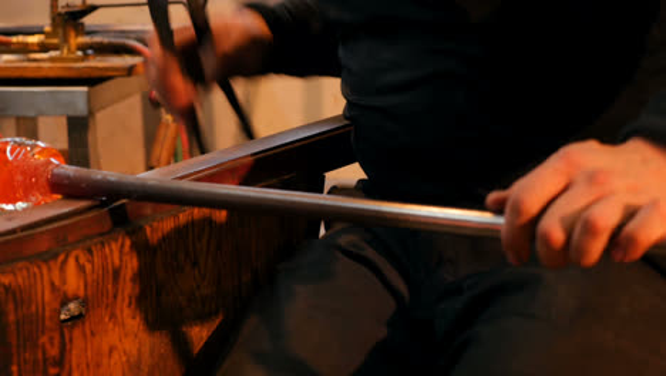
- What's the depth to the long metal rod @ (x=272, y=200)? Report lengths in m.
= 1.142
